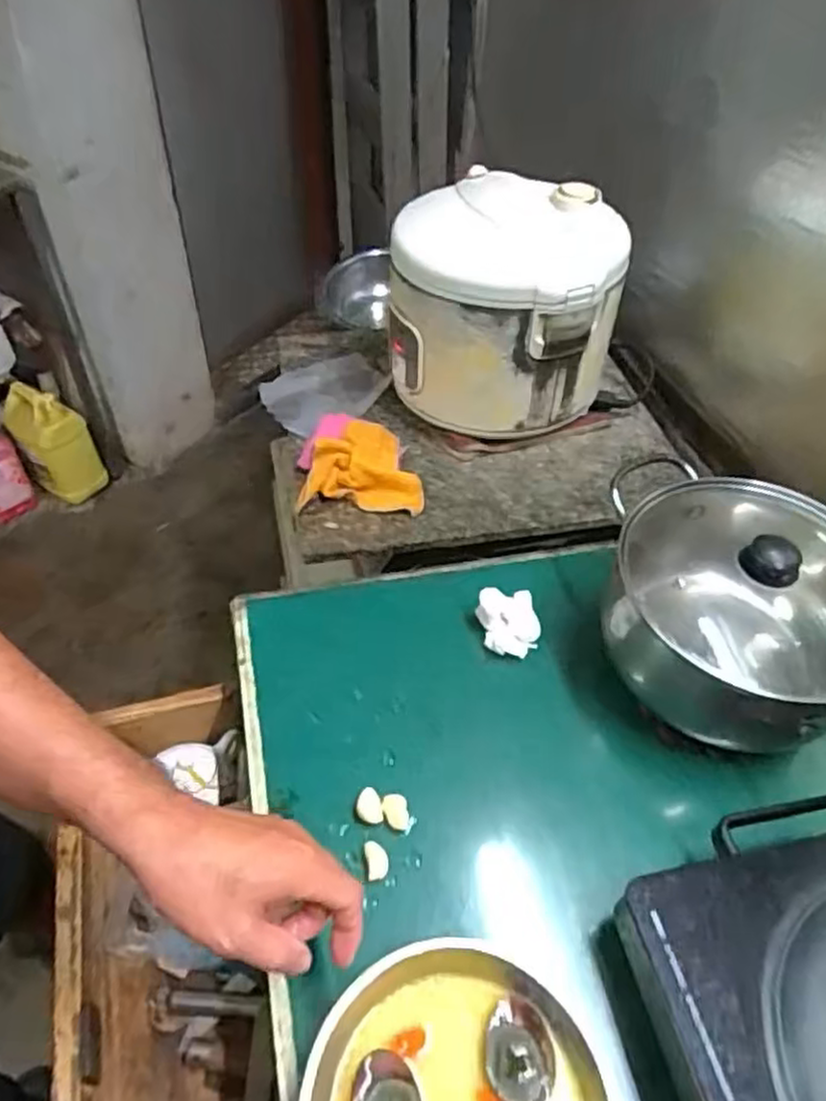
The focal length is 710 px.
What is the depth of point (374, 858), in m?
0.514
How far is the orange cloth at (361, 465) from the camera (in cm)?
81.2
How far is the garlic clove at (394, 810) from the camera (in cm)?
54.2
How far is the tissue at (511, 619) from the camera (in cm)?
64.8
